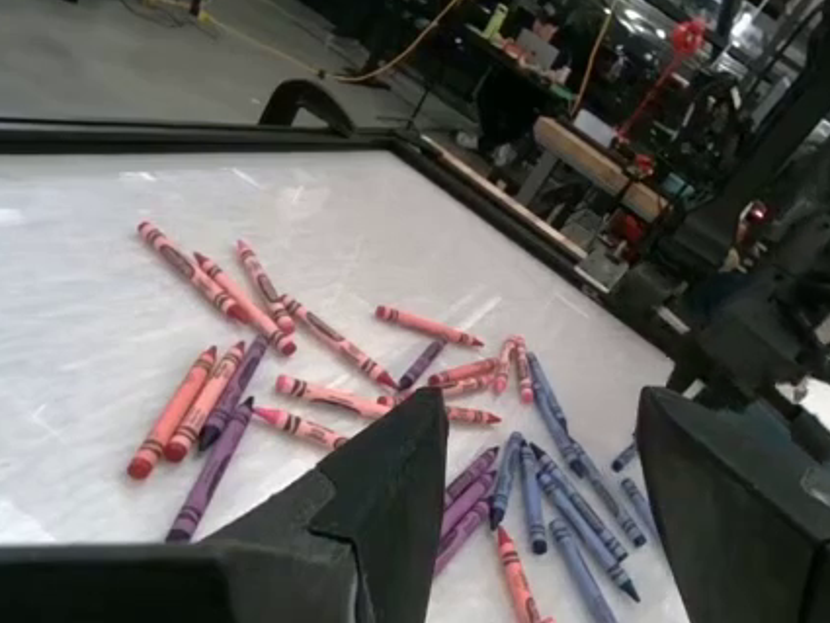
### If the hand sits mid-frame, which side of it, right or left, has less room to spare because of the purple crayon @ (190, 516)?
left

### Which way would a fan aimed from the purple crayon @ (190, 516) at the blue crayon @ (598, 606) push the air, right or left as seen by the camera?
right

